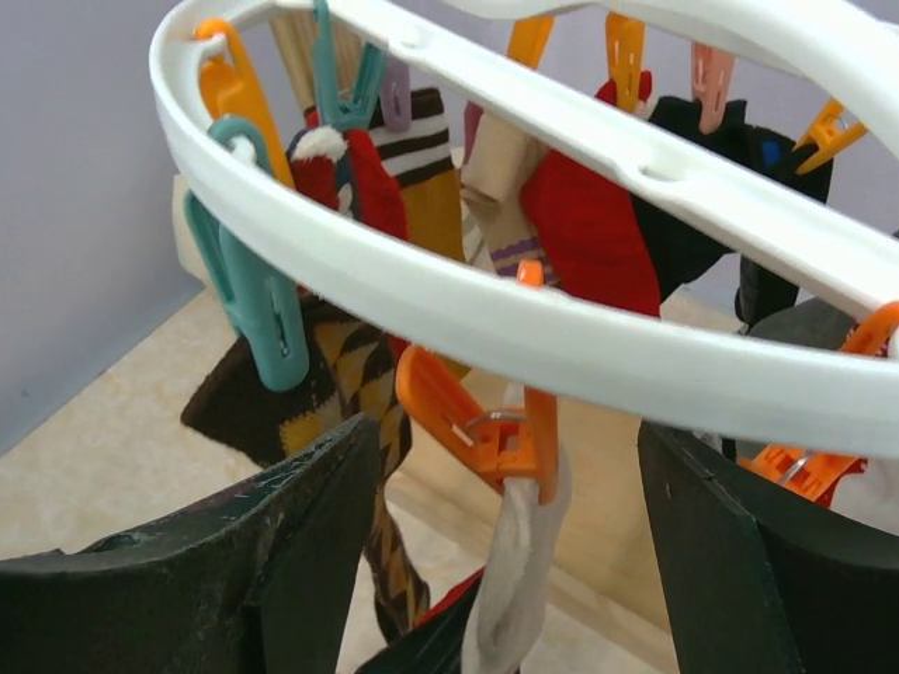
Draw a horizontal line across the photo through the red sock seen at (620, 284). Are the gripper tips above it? no
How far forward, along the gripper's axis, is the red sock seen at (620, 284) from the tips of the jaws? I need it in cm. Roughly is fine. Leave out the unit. 23
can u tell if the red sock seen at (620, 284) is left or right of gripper right
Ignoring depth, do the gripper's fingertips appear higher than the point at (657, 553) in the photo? yes
